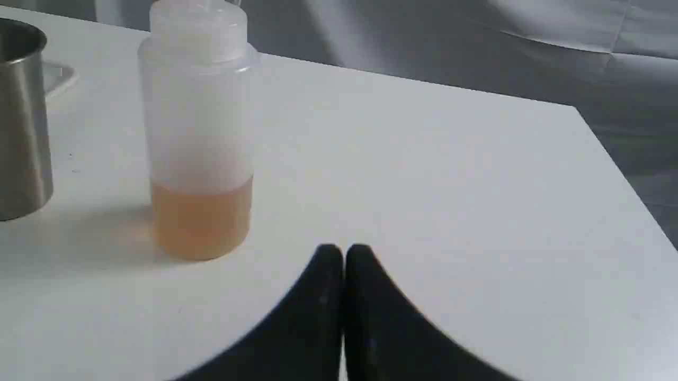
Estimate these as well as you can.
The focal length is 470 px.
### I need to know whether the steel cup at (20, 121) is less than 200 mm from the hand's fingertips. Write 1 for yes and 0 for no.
0

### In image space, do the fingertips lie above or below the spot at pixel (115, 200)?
below

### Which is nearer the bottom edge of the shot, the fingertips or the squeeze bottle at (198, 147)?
the fingertips

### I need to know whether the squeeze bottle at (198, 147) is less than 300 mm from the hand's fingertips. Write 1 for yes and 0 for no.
1

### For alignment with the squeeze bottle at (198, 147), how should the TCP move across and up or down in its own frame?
91 mm to the left, 21 mm down

